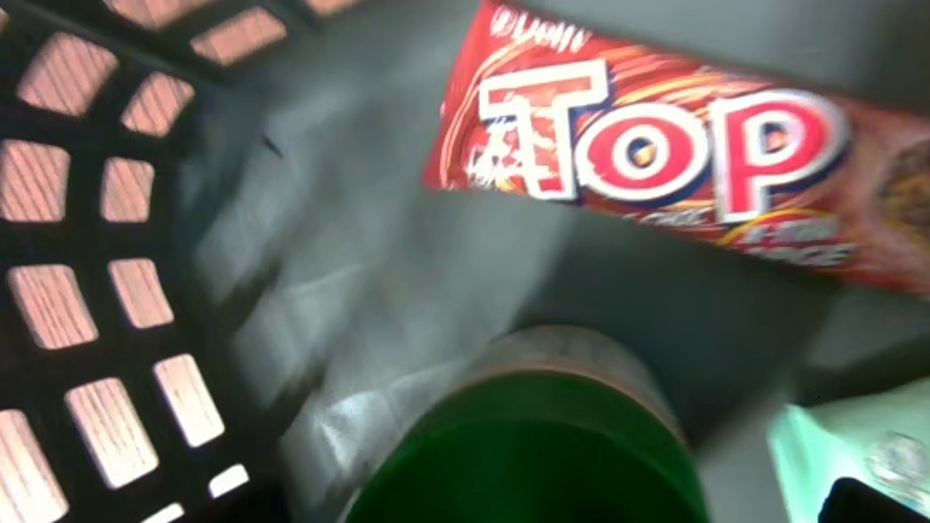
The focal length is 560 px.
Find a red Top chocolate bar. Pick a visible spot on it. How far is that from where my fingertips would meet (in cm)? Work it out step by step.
Where the fingertips would meet: at (543, 510), depth ≈ 9.5 cm
Red Top chocolate bar: at (908, 204), depth ≈ 13.9 cm
Ahead = object depth − fingertip depth = 13.9 − 9.5 = 4.4 cm
Right of the fingertips ≈ 9.1 cm
Down from the fingertips ≈ -6.0 cm
Total distance = √(ahead² + right² + down²) = √(4.4² + 9.1² + (-6.0)²) = 11.8 cm
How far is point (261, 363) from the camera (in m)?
0.175
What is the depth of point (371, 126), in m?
0.164
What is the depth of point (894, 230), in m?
0.140
